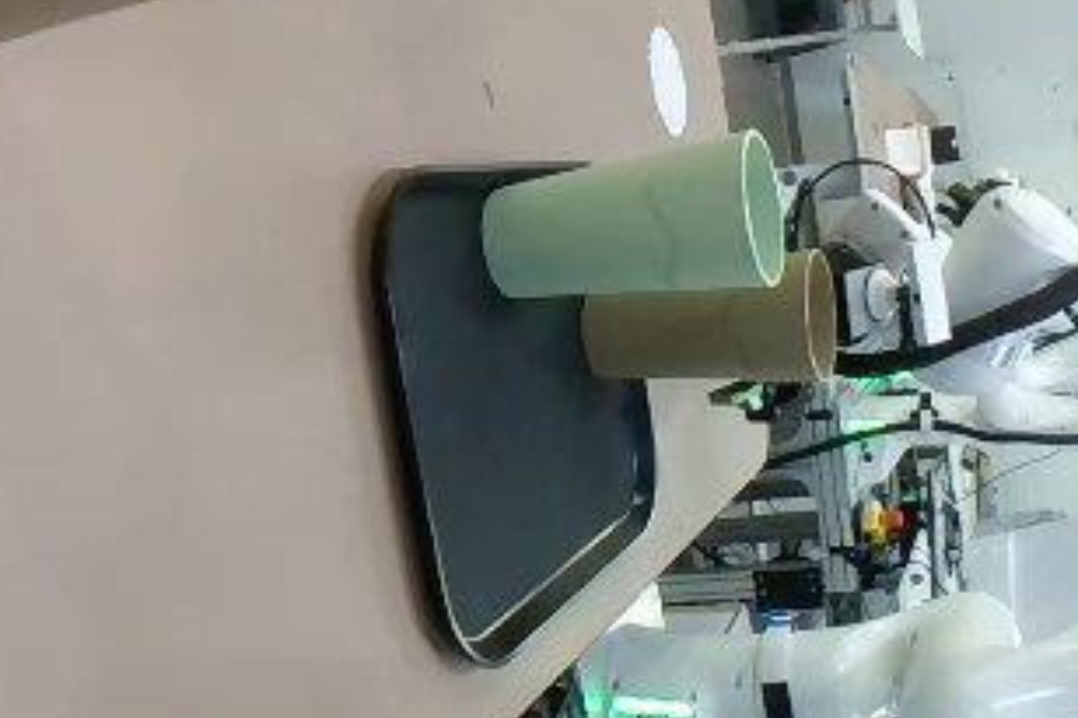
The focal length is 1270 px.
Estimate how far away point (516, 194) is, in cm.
70.1
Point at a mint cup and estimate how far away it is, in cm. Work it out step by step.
Location: (687, 215)
Endpoints: (625, 162), (639, 291)
Size in pixels = sqrt((639 - 625)**2 + (291 - 162)**2) = 130 px
True size ~ 7.0 cm
Depth = focal length * true size / size in pixels = 1270 * 7.0 / 130 = 68.4 cm
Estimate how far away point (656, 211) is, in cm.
66.0
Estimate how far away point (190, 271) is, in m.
0.465
